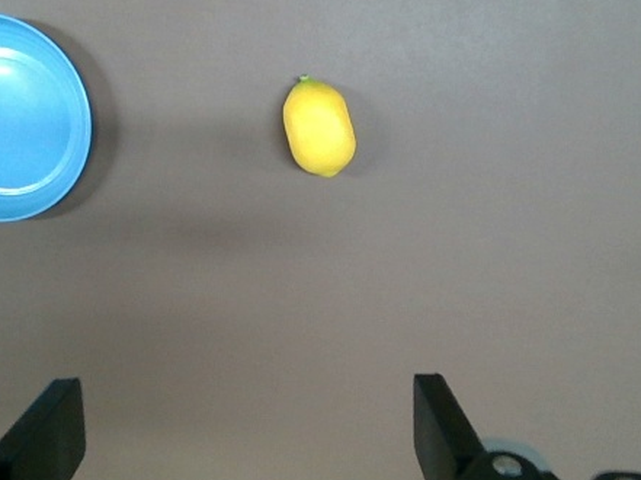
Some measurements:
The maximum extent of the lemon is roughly 91 mm.
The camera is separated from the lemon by 472 mm.
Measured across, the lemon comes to 55 mm.
